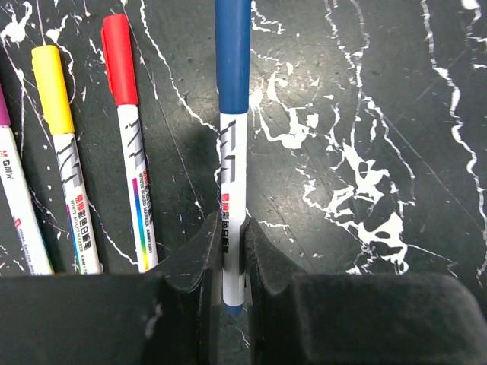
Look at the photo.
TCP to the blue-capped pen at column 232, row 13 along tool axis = 2 cm
